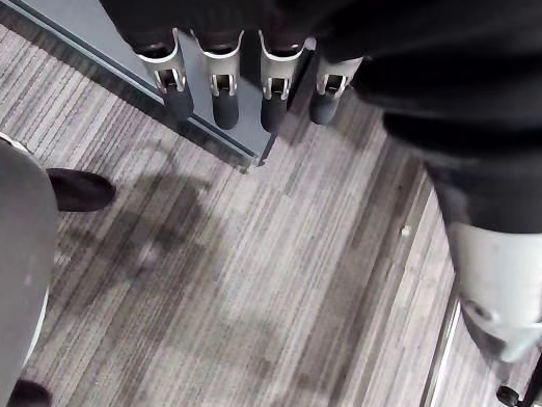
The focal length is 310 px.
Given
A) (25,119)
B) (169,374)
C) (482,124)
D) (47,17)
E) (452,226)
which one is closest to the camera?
(482,124)

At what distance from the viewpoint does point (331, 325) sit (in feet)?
2.554

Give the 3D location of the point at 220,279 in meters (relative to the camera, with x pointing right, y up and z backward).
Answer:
(-0.102, -0.157, -0.651)

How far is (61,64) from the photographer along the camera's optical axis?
1.713ft

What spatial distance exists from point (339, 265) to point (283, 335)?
0.704 feet

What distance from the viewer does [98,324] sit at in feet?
1.797

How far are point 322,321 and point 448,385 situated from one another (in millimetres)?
553

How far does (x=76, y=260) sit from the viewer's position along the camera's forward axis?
1.755ft

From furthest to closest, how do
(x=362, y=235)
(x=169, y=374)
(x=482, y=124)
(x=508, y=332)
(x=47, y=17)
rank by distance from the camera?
(x=362, y=235) > (x=169, y=374) > (x=47, y=17) > (x=508, y=332) > (x=482, y=124)

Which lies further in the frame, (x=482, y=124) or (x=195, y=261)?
(x=195, y=261)

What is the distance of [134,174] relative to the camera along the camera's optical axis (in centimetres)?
57.9

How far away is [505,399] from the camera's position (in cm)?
110.3

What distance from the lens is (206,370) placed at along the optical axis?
0.634 meters

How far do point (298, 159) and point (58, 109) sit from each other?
0.479 meters

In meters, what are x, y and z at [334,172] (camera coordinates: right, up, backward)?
(0.160, 0.077, -0.792)

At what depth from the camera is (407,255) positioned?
0.903 metres

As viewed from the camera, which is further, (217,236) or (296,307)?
(296,307)

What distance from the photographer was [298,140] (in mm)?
745

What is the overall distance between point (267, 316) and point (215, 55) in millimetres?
649

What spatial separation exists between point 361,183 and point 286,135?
0.250 meters

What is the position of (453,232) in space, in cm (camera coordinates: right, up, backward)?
(5.4, -0.8, -9.6)

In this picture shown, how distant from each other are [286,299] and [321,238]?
16.7 cm

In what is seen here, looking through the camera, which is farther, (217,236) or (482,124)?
(217,236)
